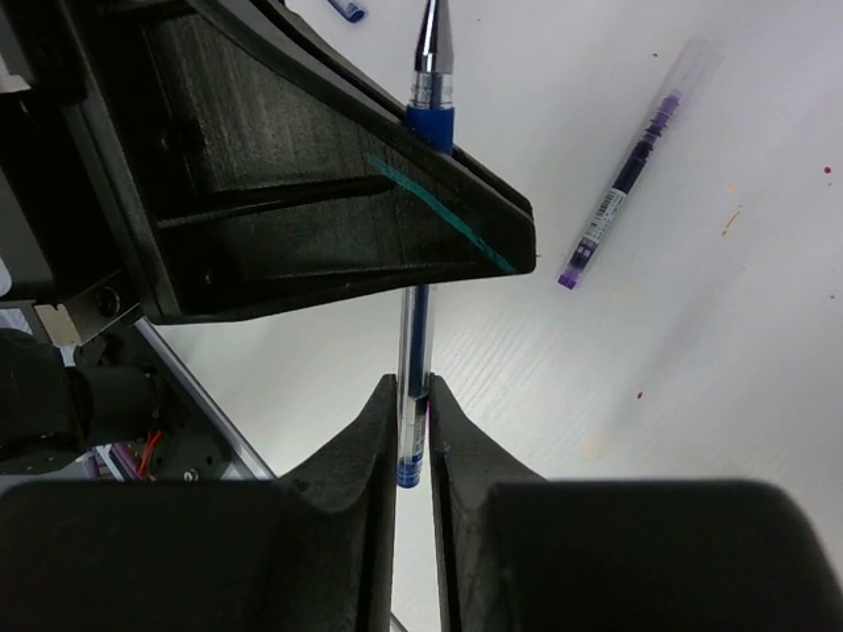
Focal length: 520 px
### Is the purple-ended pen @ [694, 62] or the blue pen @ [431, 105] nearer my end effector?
blue pen

